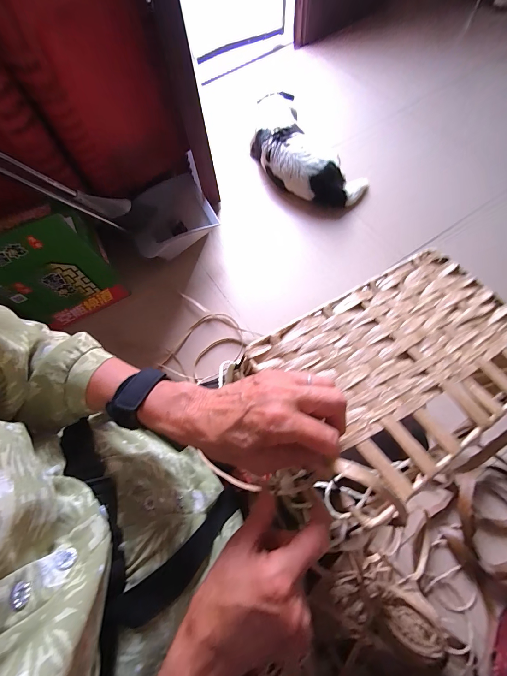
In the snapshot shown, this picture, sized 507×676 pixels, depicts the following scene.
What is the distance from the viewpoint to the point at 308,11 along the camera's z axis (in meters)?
1.78

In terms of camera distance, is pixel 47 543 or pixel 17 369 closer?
pixel 47 543

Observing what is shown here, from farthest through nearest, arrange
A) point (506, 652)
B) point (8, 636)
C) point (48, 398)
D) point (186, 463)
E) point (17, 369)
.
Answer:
1. point (506, 652)
2. point (186, 463)
3. point (48, 398)
4. point (17, 369)
5. point (8, 636)

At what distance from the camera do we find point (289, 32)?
185.1 centimetres

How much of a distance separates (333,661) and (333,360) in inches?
29.20

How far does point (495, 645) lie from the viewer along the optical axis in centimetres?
59.7

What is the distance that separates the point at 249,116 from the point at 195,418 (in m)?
1.46

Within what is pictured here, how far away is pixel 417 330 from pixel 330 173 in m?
0.97

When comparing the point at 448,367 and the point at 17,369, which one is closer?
the point at 17,369

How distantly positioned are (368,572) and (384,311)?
0.69 m

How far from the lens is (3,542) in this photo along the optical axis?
0.16 m

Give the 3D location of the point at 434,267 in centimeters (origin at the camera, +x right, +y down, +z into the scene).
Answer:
(22.8, -8.9, 35.9)

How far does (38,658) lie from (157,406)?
5.83 inches

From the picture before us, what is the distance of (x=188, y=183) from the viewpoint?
101.3 cm

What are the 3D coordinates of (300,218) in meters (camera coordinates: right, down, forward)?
(0.191, -0.487, 1.164)

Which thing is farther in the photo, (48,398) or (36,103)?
(36,103)

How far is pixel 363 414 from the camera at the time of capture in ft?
0.86

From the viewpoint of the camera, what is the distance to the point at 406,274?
0.35m

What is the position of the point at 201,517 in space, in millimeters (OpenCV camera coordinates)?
(-59, 204, 324)

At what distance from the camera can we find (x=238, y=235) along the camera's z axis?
1.30 metres

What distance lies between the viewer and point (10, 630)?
0.504ft

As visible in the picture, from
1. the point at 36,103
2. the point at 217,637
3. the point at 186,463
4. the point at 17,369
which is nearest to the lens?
the point at 217,637

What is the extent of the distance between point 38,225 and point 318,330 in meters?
0.73
